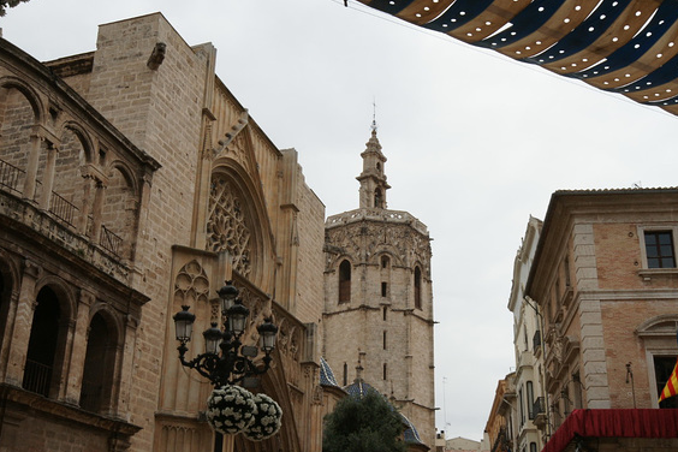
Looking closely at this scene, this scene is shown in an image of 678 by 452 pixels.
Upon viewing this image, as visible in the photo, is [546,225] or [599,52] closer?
[599,52]

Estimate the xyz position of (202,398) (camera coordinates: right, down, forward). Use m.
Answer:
(-3.45, 4.38, 20.16)

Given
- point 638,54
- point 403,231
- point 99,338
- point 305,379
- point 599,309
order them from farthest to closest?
point 403,231 > point 305,379 > point 599,309 > point 99,338 > point 638,54

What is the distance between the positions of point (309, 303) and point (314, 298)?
0.59m

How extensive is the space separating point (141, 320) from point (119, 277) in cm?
129

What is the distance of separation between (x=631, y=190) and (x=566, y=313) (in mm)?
4668

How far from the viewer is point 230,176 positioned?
26.4 meters

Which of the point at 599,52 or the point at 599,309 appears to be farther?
the point at 599,309

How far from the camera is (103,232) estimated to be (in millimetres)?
19447

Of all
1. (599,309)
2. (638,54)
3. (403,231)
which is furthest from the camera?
(403,231)

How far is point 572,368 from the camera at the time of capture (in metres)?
24.4

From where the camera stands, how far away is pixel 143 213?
20.1m

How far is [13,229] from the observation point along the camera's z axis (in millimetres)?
15450

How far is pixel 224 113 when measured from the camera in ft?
85.3

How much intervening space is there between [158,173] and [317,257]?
12892 millimetres

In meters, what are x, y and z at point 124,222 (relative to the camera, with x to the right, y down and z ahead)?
(-5.22, -0.05, 19.77)

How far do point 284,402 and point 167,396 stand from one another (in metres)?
5.99

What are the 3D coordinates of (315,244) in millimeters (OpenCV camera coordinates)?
(-951, 797, 33055)

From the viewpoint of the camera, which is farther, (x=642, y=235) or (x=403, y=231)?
(x=403, y=231)

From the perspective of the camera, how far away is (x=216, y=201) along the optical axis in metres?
25.8

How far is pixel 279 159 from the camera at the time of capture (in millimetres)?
30742

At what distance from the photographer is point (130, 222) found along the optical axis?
65.0ft

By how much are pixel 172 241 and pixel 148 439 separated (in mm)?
5343
